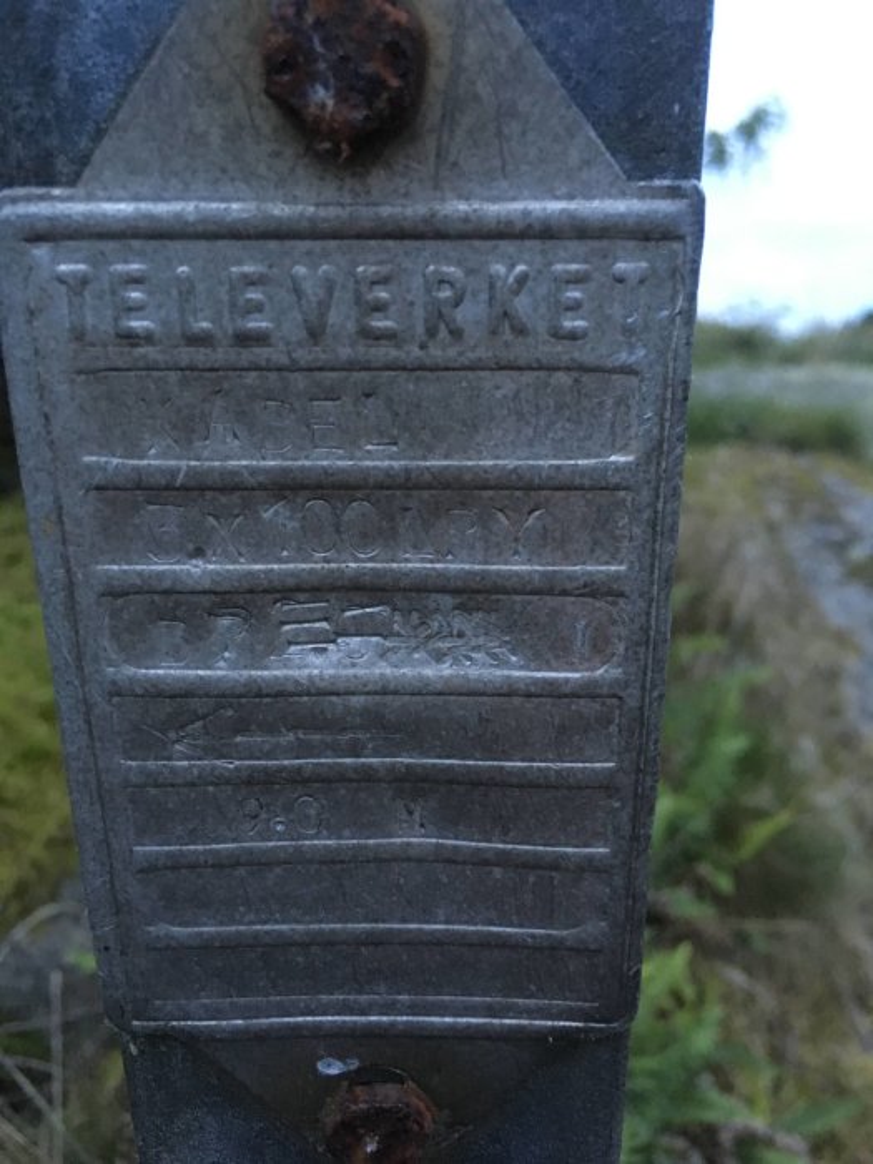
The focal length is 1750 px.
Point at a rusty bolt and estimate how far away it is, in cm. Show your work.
Location: (378, 1119)
Edge pixels: (323, 1123), (436, 1113)
Span in the image = √((436 − 323)² + (1123 − 1113)²) = 113 px
True span ≈ 1.5 cm
Distance from the camera = focal length × true span / span in the image = 1750 × 1.5 / 113 = 23.2 cm
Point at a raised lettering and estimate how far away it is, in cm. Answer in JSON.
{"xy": [77, 298], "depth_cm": 19.7}
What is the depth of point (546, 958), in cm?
22.5
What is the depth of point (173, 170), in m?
0.19
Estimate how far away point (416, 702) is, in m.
0.21
